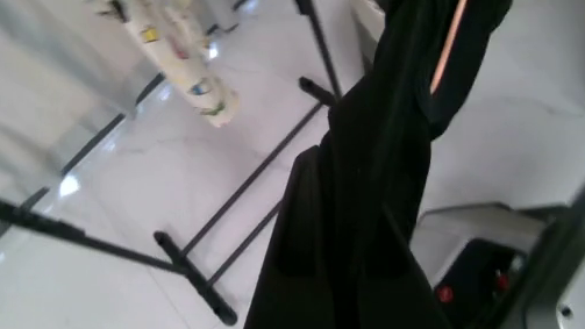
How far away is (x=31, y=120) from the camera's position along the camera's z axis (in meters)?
1.342

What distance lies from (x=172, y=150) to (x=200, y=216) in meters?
0.309

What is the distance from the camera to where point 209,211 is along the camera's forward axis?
49.43 inches

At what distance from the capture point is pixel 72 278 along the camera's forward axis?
1.285 metres

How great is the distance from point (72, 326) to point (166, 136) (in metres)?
0.714

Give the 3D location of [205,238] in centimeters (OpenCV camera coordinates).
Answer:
(-28.0, 24.1, 121.2)

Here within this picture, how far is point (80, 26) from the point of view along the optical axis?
130.2cm

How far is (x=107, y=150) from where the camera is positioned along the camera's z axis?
1502mm

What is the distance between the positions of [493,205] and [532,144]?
1.254 ft

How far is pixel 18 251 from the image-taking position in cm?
140.0

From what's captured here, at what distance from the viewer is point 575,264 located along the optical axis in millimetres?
280

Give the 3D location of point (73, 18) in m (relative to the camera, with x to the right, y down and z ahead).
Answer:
(-0.740, -0.496, 1.276)

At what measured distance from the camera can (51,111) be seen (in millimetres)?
1372

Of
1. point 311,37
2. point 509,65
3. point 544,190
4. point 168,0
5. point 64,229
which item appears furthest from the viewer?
point 311,37

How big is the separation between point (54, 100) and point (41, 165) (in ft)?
0.835

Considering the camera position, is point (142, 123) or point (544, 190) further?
point (142, 123)

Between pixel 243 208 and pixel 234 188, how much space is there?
0.085m

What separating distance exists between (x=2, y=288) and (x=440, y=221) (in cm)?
150.1

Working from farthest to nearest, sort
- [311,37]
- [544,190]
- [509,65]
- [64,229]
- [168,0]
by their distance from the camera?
1. [311,37]
2. [509,65]
3. [544,190]
4. [64,229]
5. [168,0]

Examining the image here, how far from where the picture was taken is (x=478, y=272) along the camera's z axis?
2.447ft

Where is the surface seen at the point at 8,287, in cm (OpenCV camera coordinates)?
(-102.1, 44.4, 134.0)

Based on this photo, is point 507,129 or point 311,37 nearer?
point 507,129

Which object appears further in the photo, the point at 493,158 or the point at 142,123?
the point at 142,123
